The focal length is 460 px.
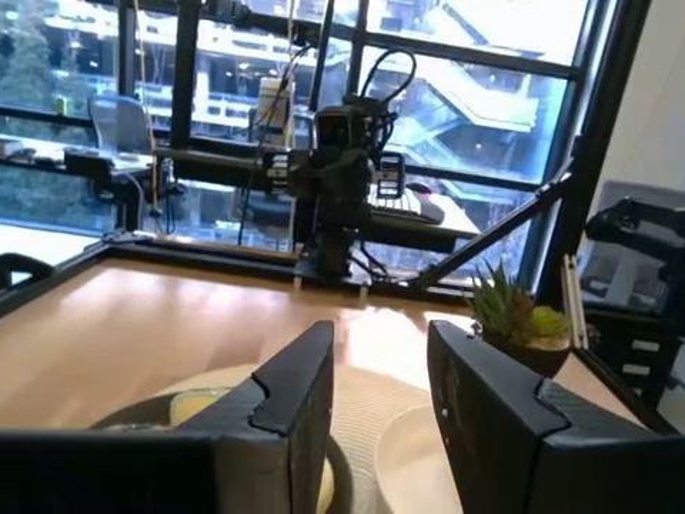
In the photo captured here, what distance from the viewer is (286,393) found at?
0.223 ft

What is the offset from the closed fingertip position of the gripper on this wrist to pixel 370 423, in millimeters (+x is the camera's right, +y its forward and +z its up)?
(16, 316, -134)

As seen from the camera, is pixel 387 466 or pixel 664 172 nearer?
pixel 387 466

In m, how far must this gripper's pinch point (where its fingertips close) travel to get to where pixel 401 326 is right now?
0.559

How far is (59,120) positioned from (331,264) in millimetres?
3307

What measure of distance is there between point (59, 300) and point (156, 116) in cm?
300.5

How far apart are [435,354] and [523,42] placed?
3.653 metres

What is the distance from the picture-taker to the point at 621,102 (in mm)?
696

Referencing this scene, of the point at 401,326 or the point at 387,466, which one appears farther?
the point at 401,326

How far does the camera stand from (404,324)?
2.183 ft

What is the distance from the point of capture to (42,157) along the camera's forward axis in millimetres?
1816

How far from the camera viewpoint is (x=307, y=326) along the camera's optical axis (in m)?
0.611

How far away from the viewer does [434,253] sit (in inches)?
42.05

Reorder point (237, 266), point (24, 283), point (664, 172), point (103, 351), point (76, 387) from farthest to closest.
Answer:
point (664, 172) > point (237, 266) > point (24, 283) > point (103, 351) > point (76, 387)

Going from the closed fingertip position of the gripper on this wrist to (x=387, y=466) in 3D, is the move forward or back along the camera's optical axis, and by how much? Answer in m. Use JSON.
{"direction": "forward", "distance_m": 0.246}

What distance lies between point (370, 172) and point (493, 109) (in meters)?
3.105

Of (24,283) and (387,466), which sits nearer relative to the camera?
(387,466)

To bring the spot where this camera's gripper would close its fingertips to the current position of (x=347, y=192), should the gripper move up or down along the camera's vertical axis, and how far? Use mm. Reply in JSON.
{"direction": "up", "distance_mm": 101}

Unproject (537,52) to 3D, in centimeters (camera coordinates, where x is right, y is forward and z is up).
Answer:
(135.7, 321.2, 142.7)

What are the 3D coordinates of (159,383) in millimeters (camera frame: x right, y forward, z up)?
(-175, 438, -121)

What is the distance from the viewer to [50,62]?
3124 mm

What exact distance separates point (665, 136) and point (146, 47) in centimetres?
349.9

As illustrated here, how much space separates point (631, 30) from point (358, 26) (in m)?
2.736

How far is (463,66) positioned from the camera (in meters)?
3.243

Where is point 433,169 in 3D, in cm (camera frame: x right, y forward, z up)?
(67.1, 343.4, 64.9)

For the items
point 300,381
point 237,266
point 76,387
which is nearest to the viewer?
point 300,381

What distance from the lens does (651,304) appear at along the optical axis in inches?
33.92
